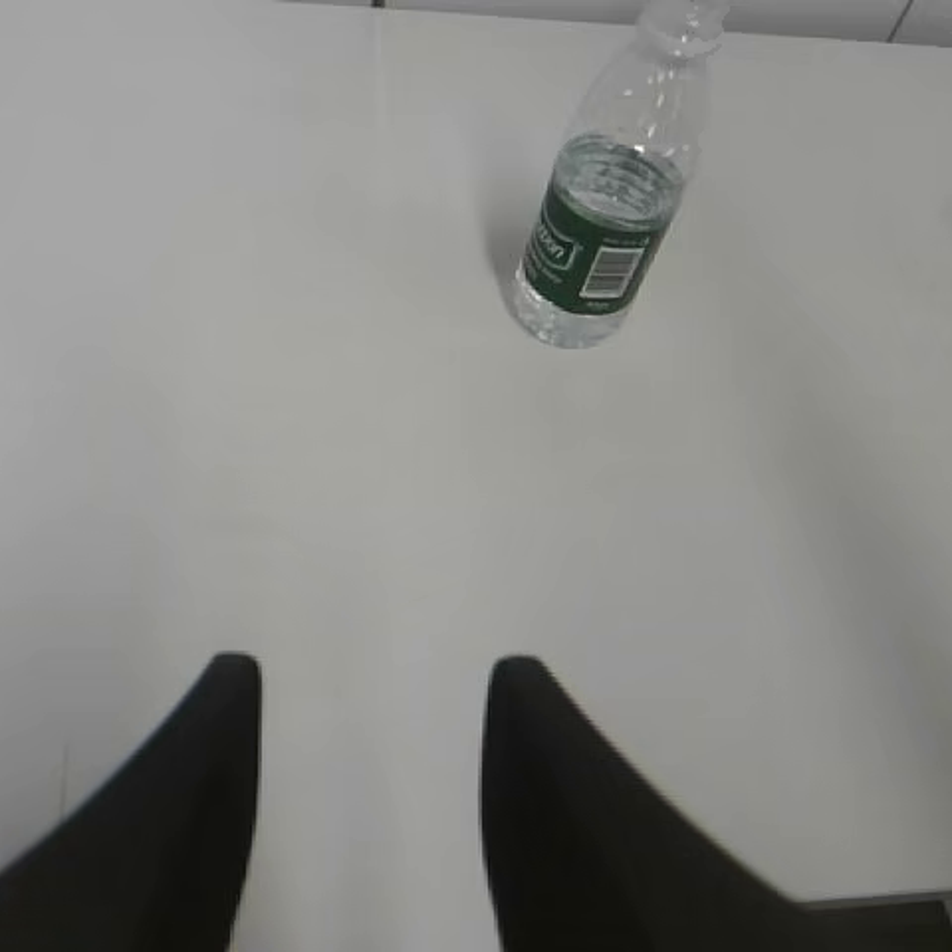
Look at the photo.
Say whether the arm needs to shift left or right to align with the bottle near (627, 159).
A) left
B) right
B) right
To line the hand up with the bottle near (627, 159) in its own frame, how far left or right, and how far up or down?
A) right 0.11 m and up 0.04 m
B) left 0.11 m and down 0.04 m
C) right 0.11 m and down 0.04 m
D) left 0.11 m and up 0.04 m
A) right 0.11 m and up 0.04 m
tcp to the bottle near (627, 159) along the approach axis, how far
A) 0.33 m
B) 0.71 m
A) 0.33 m
